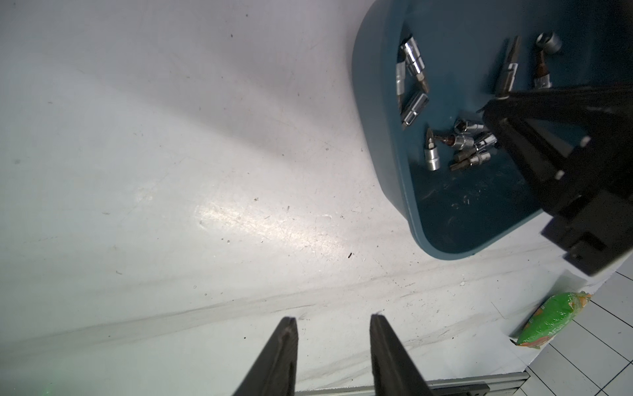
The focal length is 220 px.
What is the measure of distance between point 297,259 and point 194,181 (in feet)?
0.331

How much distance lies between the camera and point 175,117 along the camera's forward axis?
0.408ft

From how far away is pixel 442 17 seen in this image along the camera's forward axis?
14.7 centimetres

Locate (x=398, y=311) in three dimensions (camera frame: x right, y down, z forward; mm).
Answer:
(98, 135, 281)

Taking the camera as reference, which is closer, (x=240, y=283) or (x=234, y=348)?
(x=240, y=283)

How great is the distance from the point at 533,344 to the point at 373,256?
20.50 inches

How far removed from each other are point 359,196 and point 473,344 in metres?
0.422

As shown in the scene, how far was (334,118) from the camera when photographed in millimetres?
154

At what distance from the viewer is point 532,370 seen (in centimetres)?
59.7

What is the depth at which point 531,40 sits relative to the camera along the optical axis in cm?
17.6

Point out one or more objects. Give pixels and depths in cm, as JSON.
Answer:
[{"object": "desktop", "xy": [171, 171], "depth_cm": 13.5}]

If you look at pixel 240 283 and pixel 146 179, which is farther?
pixel 240 283

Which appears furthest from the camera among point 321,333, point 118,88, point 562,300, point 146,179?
point 562,300

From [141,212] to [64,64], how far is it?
75mm

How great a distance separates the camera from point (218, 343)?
205mm

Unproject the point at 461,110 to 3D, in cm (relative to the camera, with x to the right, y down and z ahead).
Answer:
(11.5, -6.7, 18.2)

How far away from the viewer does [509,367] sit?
0.554 m

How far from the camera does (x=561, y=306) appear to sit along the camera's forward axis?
1.354 ft
